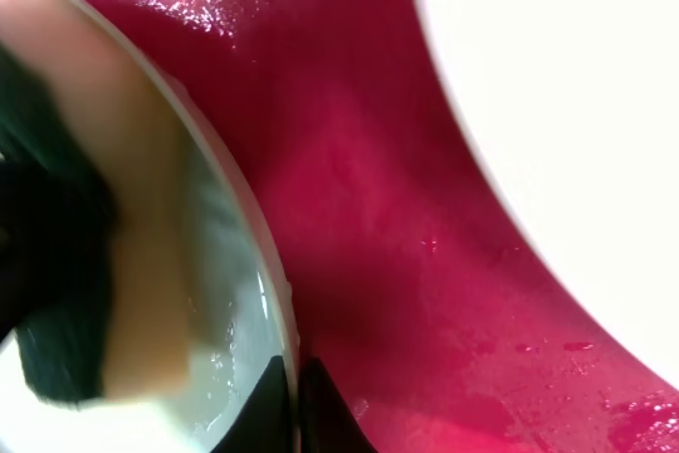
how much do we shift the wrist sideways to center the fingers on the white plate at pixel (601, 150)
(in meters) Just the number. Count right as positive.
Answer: 0.050
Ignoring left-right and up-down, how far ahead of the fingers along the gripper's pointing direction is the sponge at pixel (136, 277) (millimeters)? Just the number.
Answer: 13
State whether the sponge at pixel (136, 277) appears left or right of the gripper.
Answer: left
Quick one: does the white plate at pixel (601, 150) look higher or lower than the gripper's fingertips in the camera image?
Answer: higher
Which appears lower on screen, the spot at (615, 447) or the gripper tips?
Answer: the spot at (615, 447)
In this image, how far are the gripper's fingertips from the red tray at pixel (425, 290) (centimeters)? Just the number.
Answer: 3.6
